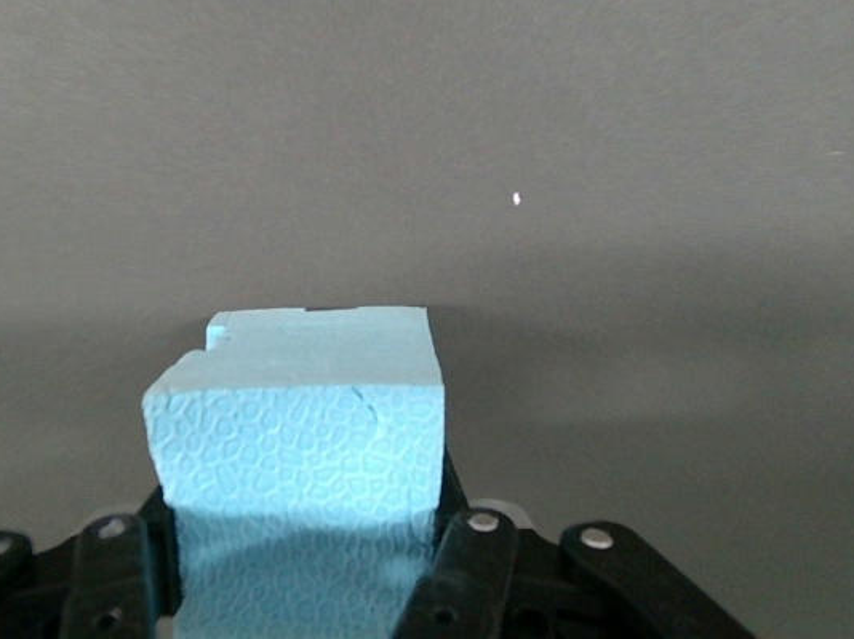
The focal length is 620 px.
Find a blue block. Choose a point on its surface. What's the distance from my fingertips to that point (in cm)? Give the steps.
Where the fingertips would meet: pixel (317, 496), depth ≈ 16.4 cm
Blue block: pixel (296, 432), depth ≈ 12.1 cm
Ahead = object depth − fingertip depth = 12.1 − 16.4 = -4.3 cm
Right of the fingertips ≈ -0.1 cm
Down from the fingertips ≈ -2.9 cm
Total distance = √(ahead² + right² + down²) = √((-4.3)² + (-0.1)² + (-2.9)²) = 5.2 cm
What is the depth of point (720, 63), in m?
0.18
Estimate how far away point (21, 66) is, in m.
0.18
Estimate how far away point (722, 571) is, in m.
0.21
